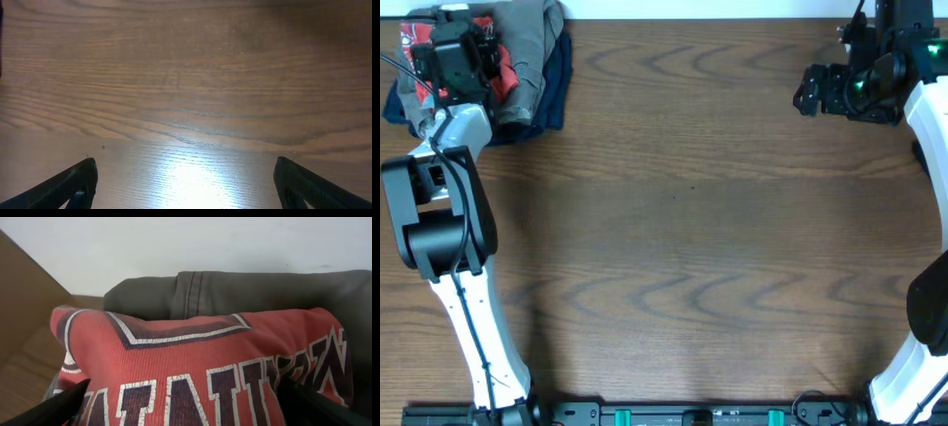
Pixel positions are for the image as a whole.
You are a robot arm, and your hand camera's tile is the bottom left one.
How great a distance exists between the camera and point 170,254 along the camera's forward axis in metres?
0.199

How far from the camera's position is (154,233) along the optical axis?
0.184m

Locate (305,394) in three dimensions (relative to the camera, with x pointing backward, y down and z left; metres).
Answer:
(-0.075, 0.029, -0.047)

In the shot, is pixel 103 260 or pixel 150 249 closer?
pixel 150 249

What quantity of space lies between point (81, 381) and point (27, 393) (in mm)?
258

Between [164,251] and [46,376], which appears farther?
[46,376]

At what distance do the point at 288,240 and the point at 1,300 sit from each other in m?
0.406

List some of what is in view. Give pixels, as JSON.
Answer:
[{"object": "lettering", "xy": [183, 388]}]

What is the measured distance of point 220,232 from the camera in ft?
0.518

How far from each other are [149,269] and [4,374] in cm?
30.1

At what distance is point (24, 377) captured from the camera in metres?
0.287

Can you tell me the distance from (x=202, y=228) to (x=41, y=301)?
34.1cm

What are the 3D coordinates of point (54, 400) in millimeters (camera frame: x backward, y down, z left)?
(-70, 29, 50)

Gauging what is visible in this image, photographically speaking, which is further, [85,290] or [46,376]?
[85,290]

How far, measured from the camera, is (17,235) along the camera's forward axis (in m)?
0.278

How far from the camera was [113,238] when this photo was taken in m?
0.211

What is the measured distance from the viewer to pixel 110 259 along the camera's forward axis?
245 millimetres

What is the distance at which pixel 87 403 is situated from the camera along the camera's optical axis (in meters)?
0.073
